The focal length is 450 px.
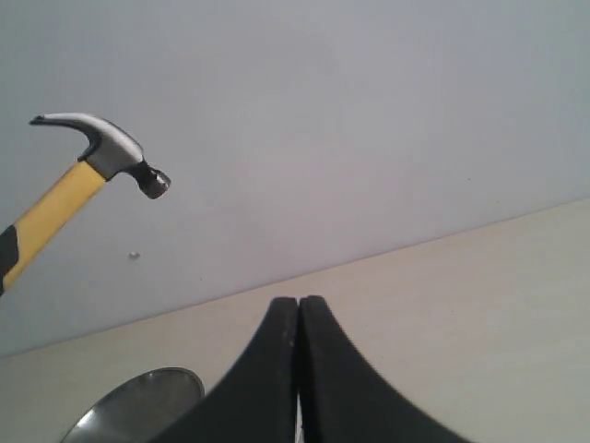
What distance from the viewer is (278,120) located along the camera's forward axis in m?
0.632

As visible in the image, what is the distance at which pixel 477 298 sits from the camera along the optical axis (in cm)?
54.9

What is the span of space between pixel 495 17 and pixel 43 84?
0.601 metres

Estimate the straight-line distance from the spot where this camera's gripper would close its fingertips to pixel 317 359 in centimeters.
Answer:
3.5

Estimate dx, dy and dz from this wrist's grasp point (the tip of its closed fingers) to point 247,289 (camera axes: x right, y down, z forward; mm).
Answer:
(-80, 112, 658)

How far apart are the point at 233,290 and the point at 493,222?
430 millimetres

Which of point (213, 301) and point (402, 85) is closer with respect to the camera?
point (402, 85)

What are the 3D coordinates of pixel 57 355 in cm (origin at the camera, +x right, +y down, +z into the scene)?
(-42.9, 27.5, 83.5)

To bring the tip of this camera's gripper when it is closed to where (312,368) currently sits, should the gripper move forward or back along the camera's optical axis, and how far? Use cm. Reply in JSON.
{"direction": "back", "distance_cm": 3.6}

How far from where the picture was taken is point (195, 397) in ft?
1.876

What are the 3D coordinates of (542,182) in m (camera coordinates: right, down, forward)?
(0.345, -0.031, 0.636)

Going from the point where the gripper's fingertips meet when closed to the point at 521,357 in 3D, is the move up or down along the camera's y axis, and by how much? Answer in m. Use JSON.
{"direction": "down", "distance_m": 0.117}

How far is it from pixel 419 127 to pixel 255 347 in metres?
0.573

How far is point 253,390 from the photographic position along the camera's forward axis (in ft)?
0.243

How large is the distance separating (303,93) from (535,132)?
1.014 ft

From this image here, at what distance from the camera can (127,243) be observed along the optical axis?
760mm

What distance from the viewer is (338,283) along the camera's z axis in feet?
2.265

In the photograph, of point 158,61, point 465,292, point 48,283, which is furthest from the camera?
point 48,283

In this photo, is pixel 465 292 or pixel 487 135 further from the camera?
pixel 487 135

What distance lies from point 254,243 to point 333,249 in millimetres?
127

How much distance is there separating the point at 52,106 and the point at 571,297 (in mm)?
709

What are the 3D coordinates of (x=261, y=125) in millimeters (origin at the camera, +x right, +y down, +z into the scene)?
(-45, -110, 639)

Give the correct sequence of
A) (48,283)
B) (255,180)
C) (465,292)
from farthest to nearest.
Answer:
1. (48,283)
2. (255,180)
3. (465,292)

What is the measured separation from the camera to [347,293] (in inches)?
25.91

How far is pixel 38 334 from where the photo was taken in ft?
2.902

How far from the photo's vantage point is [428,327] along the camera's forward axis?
538 millimetres

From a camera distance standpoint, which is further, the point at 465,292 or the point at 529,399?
the point at 465,292
